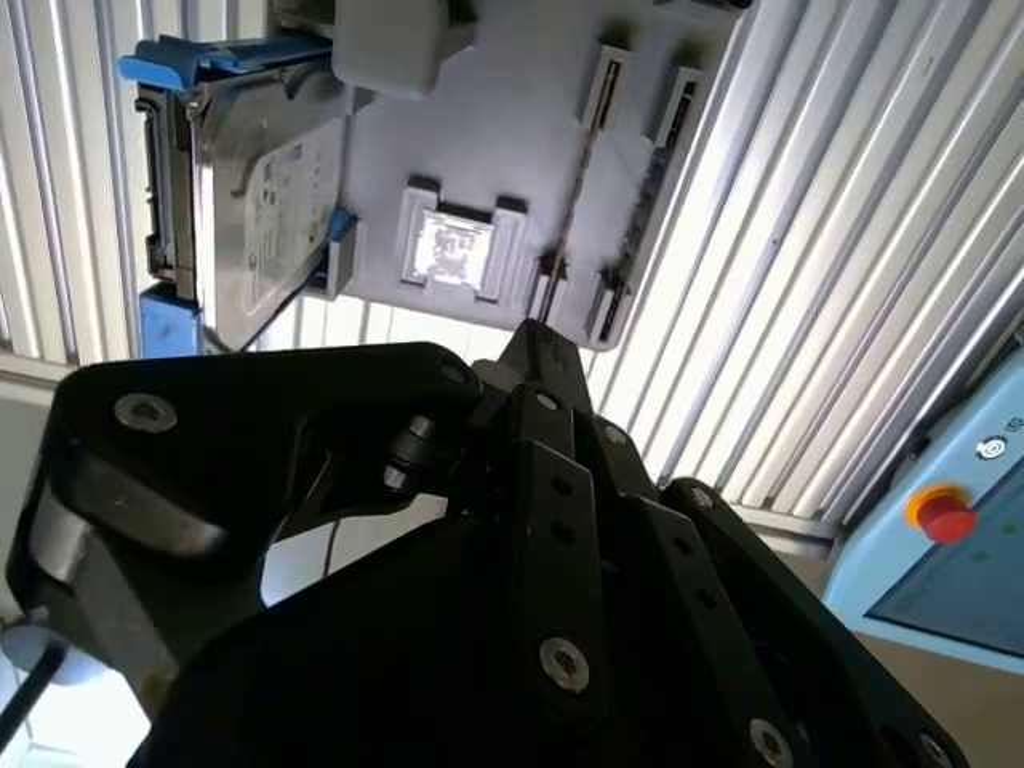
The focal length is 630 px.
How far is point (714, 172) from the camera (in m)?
0.328
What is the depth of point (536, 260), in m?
0.349
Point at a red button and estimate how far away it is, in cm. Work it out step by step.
Position in the image: (944, 517)
Edge pixels: (929, 487), (950, 542)
Size in pixels = √((950 − 929)² + (542 − 487)²) = 59 px
Physical size ≈ 3.5 cm
Depth = focal length × physical size / size in pixels = 630 × 3.5 / 59 = 37.4 cm
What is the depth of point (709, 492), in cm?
12.0
